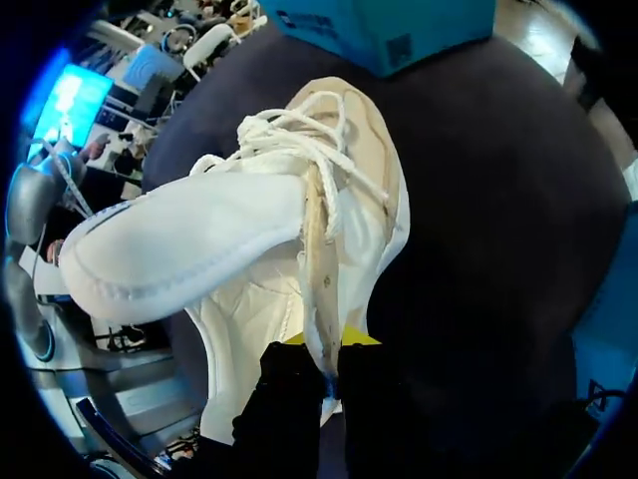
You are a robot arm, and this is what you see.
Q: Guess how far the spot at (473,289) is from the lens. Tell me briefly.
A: Estimated at 169 millimeters.
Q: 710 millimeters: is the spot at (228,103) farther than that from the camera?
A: No
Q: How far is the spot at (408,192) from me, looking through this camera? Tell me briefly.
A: About 200 millimeters from the camera.
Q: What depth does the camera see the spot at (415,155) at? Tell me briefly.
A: Close to 199 millimeters.
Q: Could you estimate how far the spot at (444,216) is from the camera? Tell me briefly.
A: Somewhere near 185 millimeters.
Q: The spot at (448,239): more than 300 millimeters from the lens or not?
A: No
